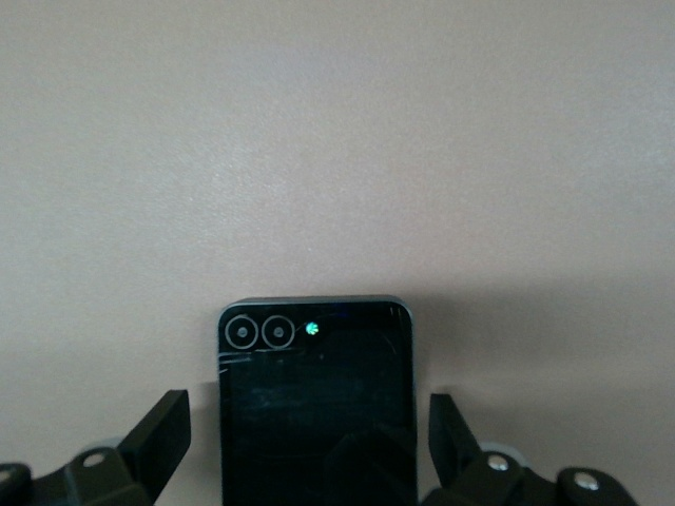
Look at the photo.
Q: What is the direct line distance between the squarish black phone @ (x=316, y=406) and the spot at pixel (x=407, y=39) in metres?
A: 0.146
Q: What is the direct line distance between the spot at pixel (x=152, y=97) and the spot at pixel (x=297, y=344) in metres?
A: 0.116
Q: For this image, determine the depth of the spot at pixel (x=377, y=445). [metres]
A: 0.147
